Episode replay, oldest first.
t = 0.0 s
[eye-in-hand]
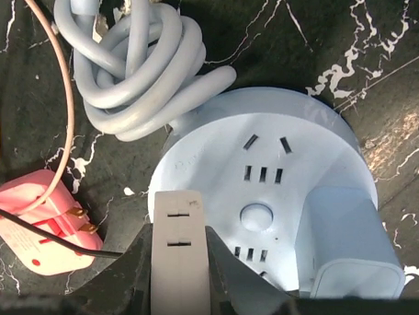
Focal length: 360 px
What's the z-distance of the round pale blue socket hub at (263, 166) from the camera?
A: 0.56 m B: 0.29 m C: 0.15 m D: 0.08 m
C
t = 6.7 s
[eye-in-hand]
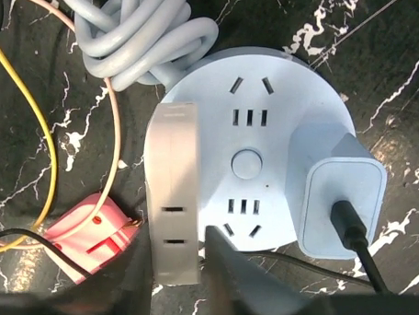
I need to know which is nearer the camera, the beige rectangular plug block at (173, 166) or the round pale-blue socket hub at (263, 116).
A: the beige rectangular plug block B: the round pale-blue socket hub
A
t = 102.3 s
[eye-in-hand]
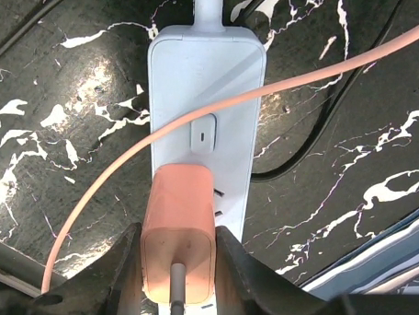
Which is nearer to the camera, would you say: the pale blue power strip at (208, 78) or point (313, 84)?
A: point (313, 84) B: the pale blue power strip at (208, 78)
B
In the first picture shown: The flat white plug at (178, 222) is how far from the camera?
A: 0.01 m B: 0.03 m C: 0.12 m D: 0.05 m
C
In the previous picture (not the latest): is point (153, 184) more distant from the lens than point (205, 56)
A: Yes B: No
B
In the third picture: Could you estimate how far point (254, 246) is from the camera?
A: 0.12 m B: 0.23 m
B
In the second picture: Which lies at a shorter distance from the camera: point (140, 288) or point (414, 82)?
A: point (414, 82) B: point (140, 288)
B
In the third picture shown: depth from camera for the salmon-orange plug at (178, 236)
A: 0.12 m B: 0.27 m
A
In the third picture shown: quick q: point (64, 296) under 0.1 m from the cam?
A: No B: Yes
B
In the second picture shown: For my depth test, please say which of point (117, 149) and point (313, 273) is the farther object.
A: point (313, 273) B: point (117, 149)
A
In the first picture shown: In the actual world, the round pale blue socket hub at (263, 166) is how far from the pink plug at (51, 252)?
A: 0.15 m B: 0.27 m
A
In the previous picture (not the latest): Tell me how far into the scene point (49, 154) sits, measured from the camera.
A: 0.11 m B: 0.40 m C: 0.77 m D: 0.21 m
D
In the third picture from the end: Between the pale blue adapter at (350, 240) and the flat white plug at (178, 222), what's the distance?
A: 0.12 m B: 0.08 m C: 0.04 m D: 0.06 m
D
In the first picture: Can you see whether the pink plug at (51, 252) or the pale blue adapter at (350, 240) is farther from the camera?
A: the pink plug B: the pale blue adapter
A
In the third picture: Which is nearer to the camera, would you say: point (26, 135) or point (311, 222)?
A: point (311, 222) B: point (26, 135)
B
